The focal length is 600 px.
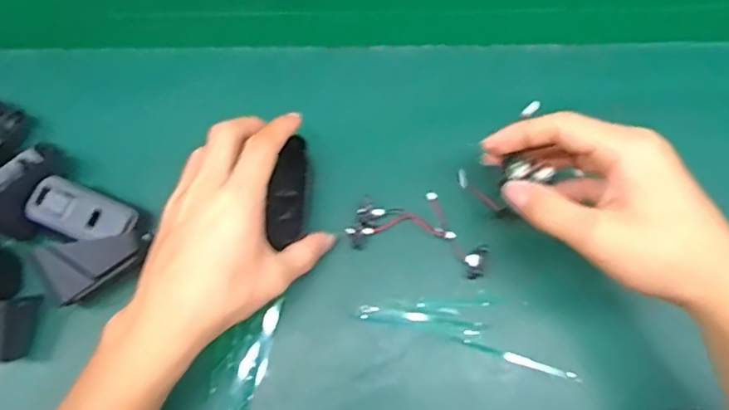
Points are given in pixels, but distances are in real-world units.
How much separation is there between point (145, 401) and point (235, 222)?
4.13 inches

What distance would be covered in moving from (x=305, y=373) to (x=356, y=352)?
3.6 centimetres

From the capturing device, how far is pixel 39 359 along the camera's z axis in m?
0.399

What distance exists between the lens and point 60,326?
0.404 m

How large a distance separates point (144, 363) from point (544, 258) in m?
0.259

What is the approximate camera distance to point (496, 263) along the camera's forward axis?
1.345 ft

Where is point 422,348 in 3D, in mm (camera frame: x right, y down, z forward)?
(38, 95, 396)

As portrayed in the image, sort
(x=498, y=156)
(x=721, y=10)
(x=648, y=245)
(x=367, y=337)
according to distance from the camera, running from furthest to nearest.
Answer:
(x=721, y=10) > (x=367, y=337) > (x=498, y=156) > (x=648, y=245)

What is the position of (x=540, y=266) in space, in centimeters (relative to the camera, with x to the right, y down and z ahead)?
(11.9, 4.2, 40.7)

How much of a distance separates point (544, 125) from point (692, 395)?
0.197m

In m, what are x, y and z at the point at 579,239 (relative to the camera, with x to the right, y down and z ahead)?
(0.109, 0.017, 0.306)

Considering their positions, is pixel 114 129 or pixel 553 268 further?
pixel 114 129

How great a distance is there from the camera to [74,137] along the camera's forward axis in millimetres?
444

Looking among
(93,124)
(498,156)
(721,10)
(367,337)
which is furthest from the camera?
(721,10)

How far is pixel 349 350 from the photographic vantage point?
400 millimetres

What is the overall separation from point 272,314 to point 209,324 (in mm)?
80

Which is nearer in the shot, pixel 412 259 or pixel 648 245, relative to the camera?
pixel 648 245

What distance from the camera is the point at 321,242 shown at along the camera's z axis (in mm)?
393

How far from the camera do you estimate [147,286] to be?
1.091 feet

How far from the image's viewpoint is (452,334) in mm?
397

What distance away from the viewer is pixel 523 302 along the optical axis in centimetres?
40.3

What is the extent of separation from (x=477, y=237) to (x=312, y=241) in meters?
0.114

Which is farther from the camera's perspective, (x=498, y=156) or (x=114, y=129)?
(x=114, y=129)
